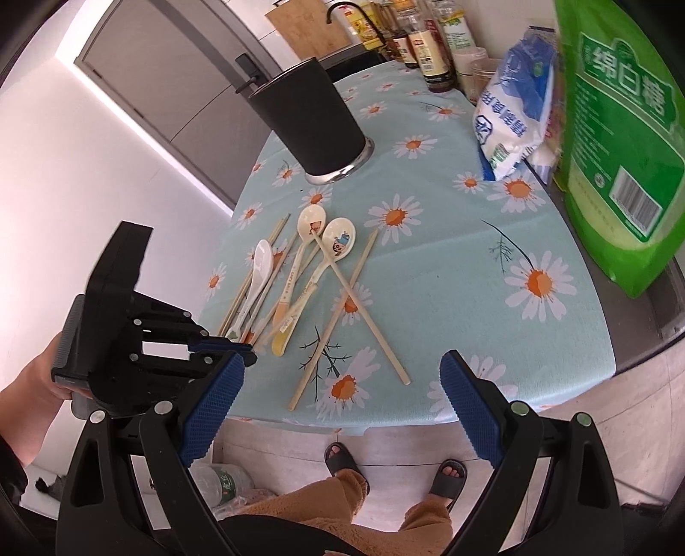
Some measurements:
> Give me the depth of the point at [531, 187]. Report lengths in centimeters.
19.6
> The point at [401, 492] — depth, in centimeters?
78.3
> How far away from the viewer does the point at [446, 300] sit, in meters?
0.196
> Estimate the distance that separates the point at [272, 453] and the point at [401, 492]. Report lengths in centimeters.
69.7
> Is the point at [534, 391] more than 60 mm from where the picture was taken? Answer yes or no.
yes
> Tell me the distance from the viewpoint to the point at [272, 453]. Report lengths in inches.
44.7
